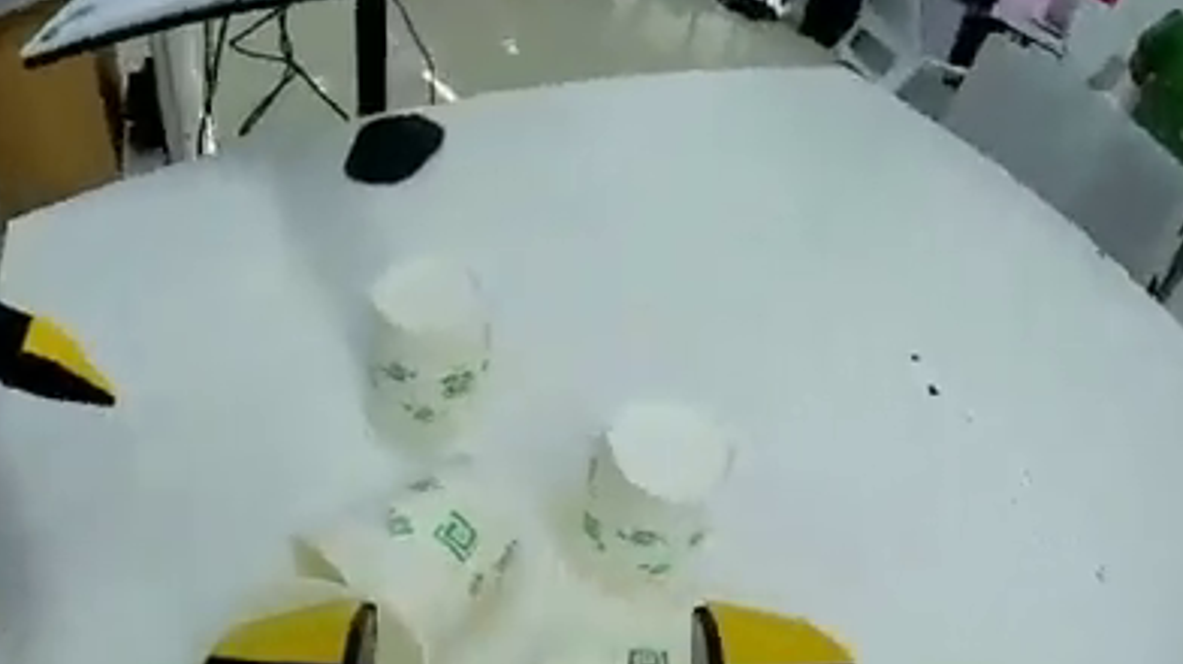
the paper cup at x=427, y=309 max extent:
9.7 cm
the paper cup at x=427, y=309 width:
5.7 cm
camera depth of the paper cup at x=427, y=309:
28.7 cm
